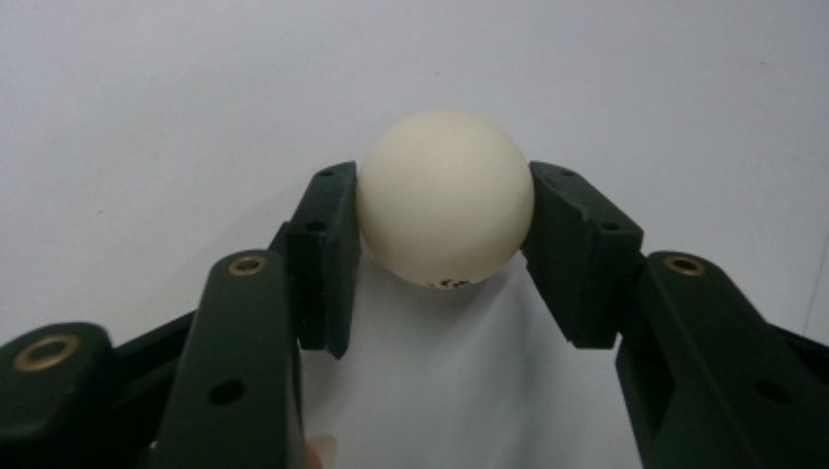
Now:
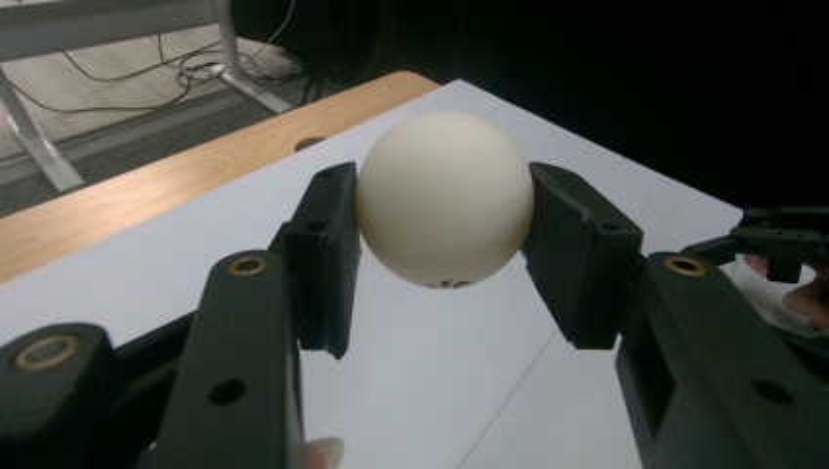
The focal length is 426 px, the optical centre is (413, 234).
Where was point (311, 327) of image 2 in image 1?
on the gripper
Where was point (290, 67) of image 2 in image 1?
out of view
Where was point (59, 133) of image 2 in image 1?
out of view
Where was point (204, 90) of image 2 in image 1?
out of view
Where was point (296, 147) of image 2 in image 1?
out of view
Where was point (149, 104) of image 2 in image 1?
out of view
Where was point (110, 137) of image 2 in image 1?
out of view
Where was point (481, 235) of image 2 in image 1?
moved
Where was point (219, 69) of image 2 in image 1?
out of view
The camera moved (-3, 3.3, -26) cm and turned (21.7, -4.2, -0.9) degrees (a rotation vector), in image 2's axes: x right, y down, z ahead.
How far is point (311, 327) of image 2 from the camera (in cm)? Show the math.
Same point in image 1: it moves with the camera, so can't triangulate
Depth ≈ 8.2 cm
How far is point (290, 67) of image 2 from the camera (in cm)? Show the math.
Same point in image 1: out of view, so can't triangulate
Depth ≈ 213.3 cm
